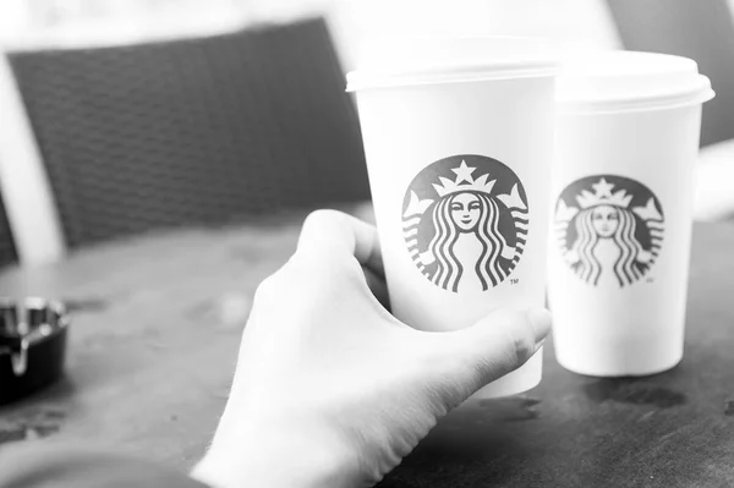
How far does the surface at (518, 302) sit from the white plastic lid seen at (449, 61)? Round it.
About 12 centimeters, straight-line.
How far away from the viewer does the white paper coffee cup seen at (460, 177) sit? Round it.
The white paper coffee cup seen at (460, 177) sits about 56 centimeters away.
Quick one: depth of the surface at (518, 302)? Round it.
Its depth is about 58 centimeters.
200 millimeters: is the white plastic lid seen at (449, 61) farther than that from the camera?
yes
